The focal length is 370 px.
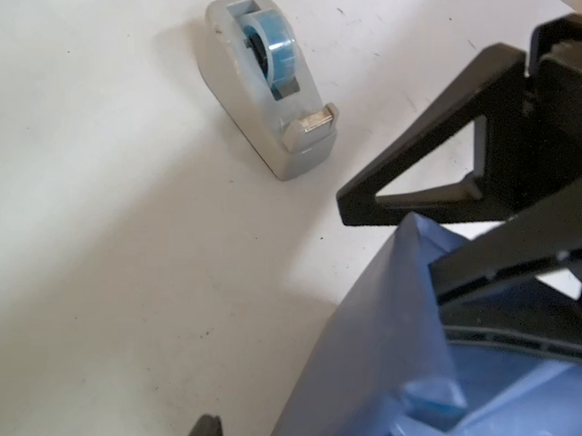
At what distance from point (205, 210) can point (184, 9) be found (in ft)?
0.561

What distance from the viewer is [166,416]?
195 mm

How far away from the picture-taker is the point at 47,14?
0.896 ft

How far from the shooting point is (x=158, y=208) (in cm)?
23.7

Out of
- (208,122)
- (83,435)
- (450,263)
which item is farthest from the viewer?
(208,122)

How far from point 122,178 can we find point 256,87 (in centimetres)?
10.3

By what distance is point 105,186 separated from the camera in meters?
0.234

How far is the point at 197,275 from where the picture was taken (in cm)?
22.7

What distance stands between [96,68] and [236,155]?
0.383ft

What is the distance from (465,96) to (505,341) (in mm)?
79

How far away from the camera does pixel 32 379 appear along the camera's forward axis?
0.188 m

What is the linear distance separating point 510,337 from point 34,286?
22.9cm

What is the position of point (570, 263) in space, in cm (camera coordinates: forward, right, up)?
(8.6, 6.6, -1.0)

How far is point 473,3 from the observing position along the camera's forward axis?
0.406m

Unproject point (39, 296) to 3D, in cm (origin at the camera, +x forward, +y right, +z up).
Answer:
(20.3, -14.0, -4.1)

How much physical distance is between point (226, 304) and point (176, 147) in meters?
0.108

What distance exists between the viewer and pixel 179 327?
0.213 metres

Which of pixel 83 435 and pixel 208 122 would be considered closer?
pixel 83 435

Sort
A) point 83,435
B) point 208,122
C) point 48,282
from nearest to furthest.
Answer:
1. point 83,435
2. point 48,282
3. point 208,122

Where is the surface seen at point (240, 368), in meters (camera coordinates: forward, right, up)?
(0.212, -0.029, -0.082)

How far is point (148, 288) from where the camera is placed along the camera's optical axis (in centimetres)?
21.7

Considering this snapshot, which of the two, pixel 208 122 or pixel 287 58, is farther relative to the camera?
pixel 208 122

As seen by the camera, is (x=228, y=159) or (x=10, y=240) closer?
(x=10, y=240)
